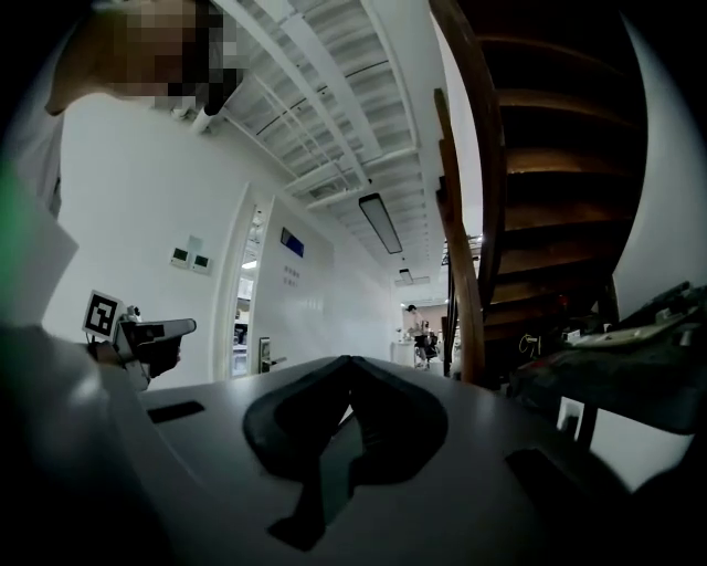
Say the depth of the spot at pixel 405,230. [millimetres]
2404 mm.

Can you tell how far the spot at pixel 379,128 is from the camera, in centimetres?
99.3 cm.

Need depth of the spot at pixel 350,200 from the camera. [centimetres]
180.7 cm.

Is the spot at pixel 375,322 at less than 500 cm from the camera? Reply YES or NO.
YES.

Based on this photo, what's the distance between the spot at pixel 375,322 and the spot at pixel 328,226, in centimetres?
186.6 cm.

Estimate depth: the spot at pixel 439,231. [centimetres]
206.7 cm.

